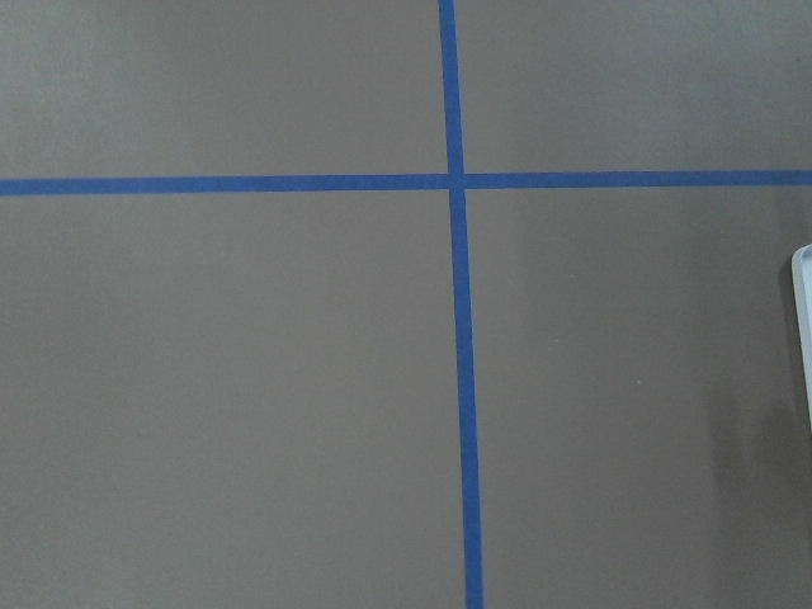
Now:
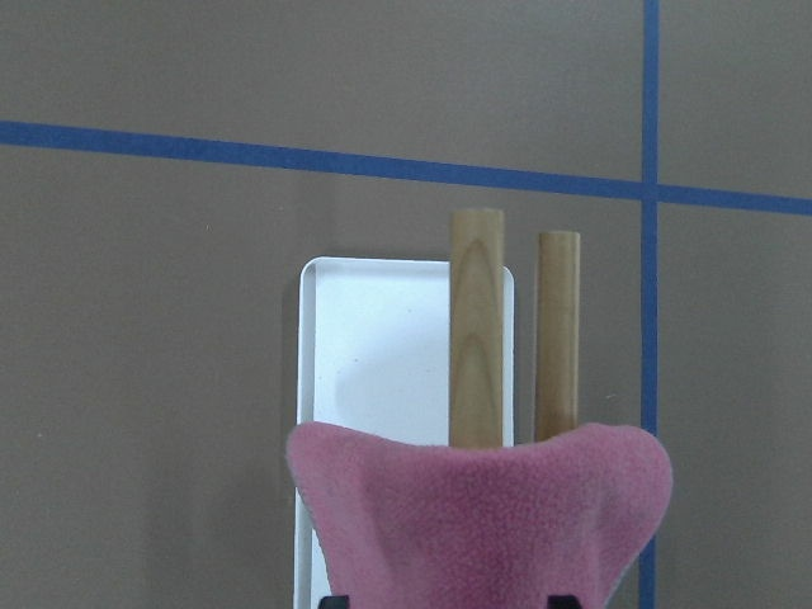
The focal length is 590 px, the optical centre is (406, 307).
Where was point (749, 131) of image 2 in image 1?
out of view
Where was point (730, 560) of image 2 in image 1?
out of view
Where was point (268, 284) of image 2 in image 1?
[769, 267]
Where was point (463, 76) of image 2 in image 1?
out of view
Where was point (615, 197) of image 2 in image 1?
out of view
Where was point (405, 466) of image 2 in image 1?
out of view
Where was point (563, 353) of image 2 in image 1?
out of view
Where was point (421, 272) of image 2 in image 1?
out of view
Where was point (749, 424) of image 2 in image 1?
out of view
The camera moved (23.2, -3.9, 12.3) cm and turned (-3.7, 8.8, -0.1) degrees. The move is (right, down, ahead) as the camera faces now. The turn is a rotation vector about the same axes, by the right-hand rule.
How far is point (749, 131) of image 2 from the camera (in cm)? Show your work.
In image 1: out of view, so can't triangulate
Depth ≈ 34.7 cm
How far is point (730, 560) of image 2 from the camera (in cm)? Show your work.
In image 1: out of view, so can't triangulate
Depth ≈ 33.7 cm
